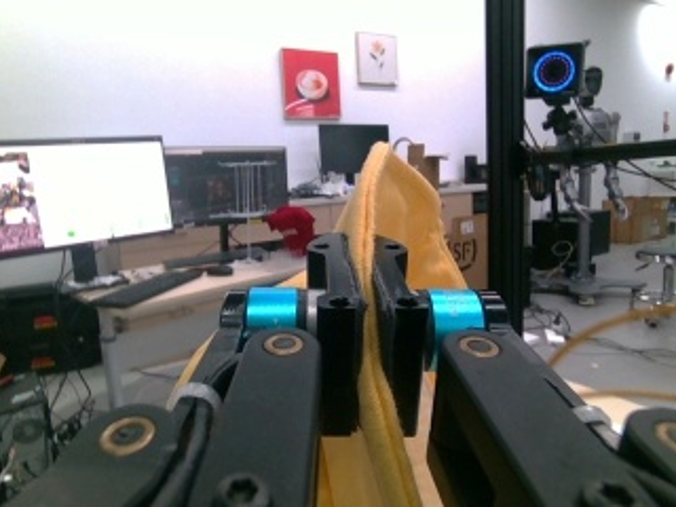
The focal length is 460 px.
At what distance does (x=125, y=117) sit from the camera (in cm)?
280.1

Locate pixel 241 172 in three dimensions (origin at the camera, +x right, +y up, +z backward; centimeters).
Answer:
(-38.4, 32.4, -180.6)

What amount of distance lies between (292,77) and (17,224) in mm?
2458

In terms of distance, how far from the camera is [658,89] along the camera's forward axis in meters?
5.137

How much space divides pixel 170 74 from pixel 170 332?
1905mm

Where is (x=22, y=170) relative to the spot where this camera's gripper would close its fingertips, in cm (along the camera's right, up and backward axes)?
(-98.7, 26.8, -124.7)

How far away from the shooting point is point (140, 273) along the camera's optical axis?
1686mm

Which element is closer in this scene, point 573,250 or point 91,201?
point 91,201

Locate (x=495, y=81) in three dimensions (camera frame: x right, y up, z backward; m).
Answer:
(0.456, 0.502, -1.363)

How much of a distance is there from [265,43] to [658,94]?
440.2cm

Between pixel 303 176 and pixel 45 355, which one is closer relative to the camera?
pixel 45 355

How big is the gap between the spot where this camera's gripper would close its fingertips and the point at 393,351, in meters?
0.032

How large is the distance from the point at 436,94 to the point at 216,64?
1.962 metres

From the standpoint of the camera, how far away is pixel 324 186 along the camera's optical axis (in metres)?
3.280

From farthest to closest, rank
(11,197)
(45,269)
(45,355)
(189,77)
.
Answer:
(189,77) → (45,269) → (45,355) → (11,197)

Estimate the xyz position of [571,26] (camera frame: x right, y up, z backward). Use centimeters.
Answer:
(219.1, 214.2, -443.5)

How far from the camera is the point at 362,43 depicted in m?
3.659

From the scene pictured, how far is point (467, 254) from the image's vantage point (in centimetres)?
310.2

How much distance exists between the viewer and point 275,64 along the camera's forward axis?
330.0 cm

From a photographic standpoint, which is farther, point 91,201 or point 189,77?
point 189,77

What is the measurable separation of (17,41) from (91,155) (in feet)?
5.381

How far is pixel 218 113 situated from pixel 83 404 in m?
2.019

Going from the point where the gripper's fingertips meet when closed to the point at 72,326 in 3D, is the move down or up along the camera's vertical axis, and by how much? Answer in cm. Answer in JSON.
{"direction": "down", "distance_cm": 38.9}

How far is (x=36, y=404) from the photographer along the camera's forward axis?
4.471 ft

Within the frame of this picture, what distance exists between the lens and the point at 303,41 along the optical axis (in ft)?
11.136

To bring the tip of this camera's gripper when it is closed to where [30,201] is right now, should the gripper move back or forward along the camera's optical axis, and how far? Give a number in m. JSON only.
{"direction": "forward", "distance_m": 1.271}

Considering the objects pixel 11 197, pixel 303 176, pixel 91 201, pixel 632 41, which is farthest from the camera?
pixel 632 41
